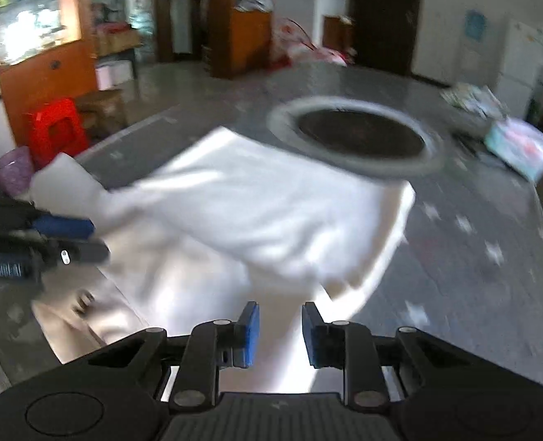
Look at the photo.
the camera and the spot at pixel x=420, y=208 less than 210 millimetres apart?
no

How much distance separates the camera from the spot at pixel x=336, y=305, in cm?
22.1 centimetres

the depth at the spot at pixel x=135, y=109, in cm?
259.4 centimetres

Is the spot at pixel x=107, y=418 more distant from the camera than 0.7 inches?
yes

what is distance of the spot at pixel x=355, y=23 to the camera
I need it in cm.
370.2 centimetres

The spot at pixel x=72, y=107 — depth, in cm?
145.8 centimetres

